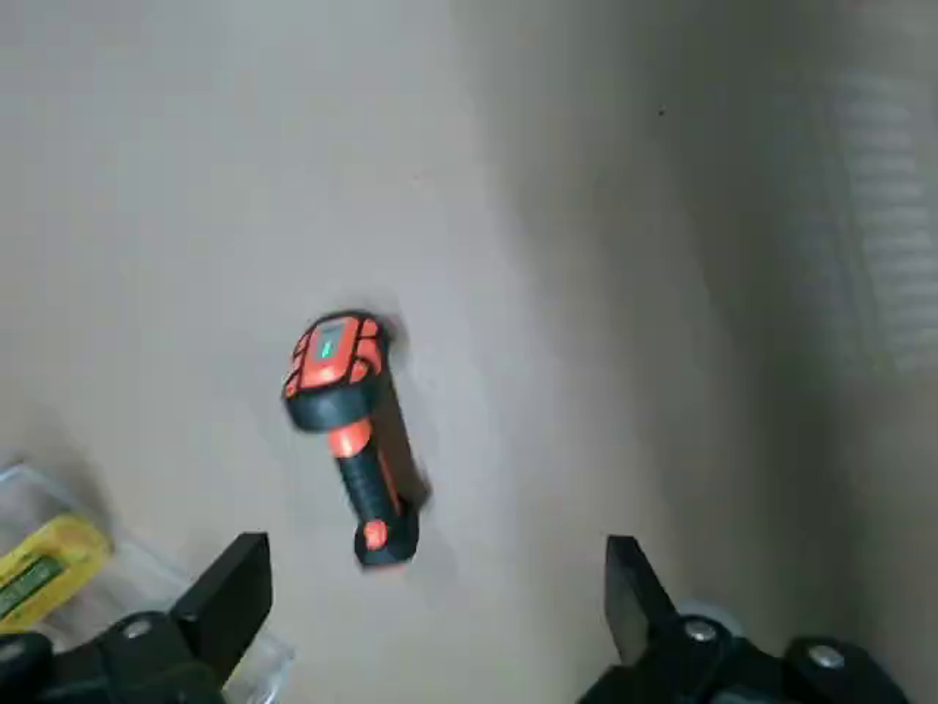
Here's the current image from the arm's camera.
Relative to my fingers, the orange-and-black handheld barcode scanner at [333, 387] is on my left.
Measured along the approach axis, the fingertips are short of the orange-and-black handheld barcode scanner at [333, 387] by 23 centimetres.
